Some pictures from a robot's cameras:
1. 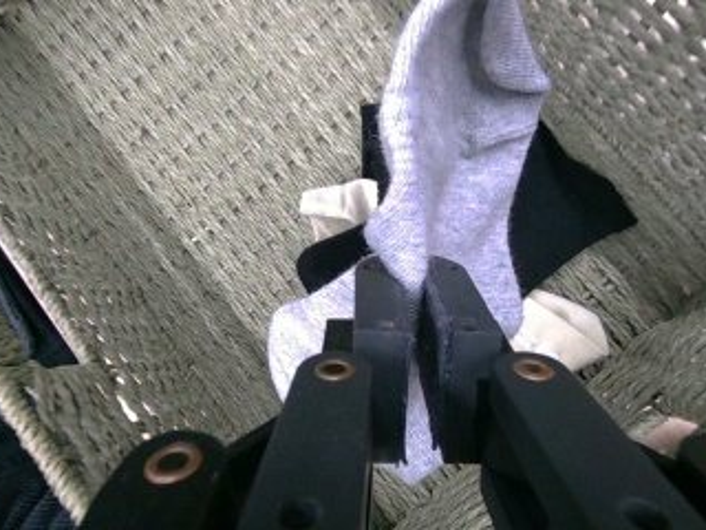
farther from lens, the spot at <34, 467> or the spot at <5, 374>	the spot at <34, 467>
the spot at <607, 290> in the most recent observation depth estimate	23.7 centimetres
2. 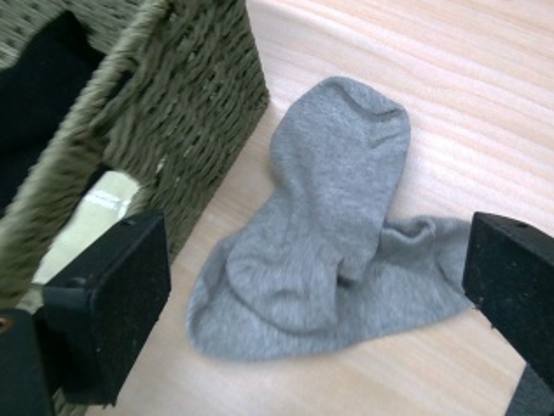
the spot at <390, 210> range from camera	21.4 centimetres
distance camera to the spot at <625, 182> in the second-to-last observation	23.9 centimetres
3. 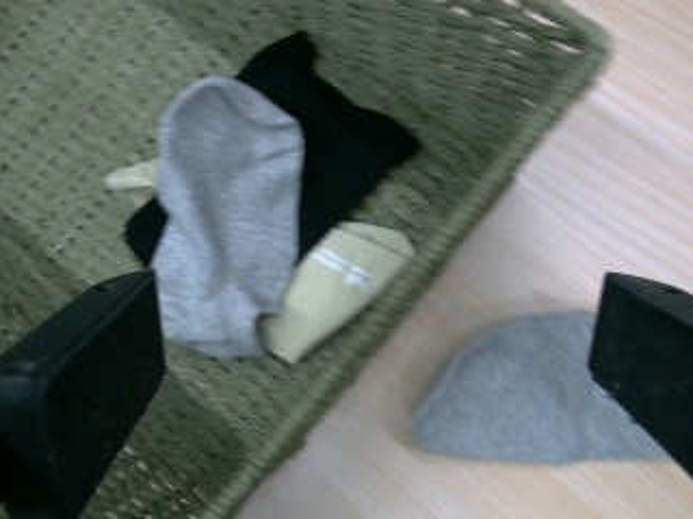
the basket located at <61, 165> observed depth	29.7 centimetres
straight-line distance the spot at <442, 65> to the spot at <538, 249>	11.1 centimetres
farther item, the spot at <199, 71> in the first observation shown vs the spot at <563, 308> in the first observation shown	the spot at <199, 71> in the first observation shown
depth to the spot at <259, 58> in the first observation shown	27.2 centimetres
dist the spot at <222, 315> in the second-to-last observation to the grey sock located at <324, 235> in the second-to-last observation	7.3 centimetres
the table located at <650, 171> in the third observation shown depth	25.8 centimetres
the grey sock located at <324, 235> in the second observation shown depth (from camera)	21.5 centimetres
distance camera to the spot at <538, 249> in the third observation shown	25.9 centimetres
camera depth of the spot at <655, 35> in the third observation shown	26.6 centimetres
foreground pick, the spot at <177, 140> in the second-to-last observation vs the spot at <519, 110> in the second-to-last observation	the spot at <177, 140> in the second-to-last observation
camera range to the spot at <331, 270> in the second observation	21.0 centimetres
